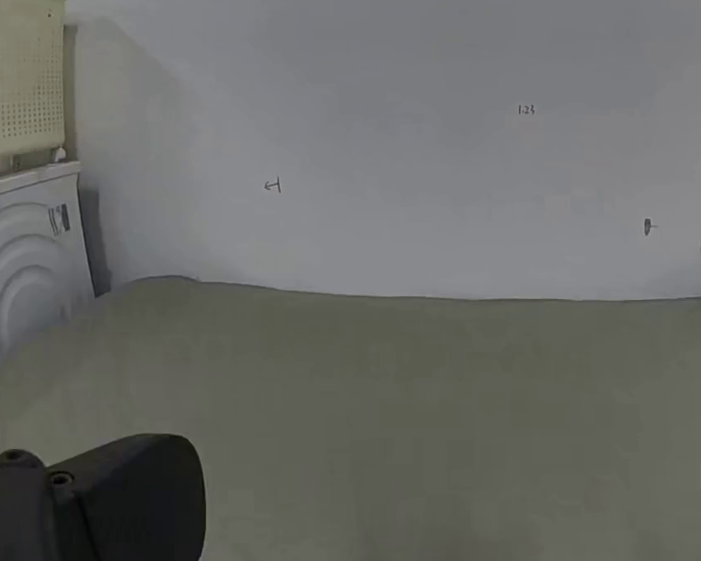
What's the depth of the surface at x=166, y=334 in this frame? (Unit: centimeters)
98.0 cm

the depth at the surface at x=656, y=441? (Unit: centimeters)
53.4 cm

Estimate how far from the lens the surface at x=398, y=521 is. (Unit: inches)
19.4 in

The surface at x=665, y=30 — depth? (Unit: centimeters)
82.9 cm

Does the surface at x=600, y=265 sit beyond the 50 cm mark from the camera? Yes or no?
yes

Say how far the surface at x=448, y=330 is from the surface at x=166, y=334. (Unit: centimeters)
60.1 cm

